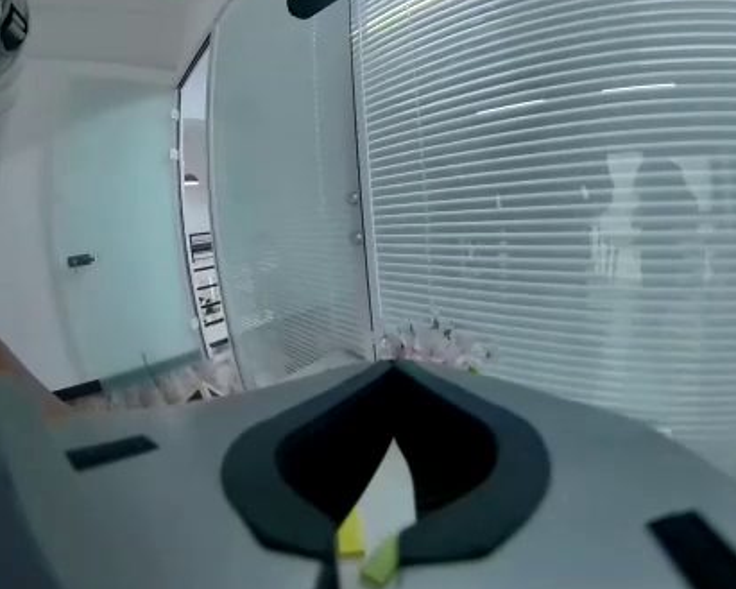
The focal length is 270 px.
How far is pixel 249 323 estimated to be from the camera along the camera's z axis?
131.7 cm

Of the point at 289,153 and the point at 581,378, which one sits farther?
the point at 289,153

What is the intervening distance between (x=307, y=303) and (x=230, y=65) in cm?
118.3

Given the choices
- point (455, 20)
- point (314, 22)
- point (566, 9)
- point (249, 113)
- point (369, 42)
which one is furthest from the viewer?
point (249, 113)

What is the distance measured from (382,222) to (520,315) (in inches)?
14.12

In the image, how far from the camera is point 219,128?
112.1 cm

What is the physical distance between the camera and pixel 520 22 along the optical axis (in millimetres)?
269

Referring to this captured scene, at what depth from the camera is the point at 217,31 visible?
100.8 centimetres

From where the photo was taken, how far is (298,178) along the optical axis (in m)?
0.77

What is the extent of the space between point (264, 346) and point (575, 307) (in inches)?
48.23

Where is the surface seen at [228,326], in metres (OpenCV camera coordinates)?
(-0.811, 0.209, 1.562)

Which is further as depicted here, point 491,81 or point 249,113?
point 249,113

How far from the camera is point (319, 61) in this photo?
58.7 cm

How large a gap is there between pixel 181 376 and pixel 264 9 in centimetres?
244.3

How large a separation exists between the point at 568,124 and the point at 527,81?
106 millimetres

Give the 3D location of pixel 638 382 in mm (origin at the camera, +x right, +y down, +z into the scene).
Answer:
(459, 188, 346)

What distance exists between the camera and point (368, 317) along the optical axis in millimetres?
729

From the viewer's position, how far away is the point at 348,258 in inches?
28.19

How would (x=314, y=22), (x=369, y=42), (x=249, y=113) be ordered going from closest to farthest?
1. (x=369, y=42)
2. (x=314, y=22)
3. (x=249, y=113)

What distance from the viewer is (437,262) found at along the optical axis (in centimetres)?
54.4

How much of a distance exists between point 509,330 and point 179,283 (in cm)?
244.7

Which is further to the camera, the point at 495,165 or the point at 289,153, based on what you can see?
the point at 289,153

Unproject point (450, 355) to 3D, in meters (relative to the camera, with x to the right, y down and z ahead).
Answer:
(0.130, 0.102, 0.432)
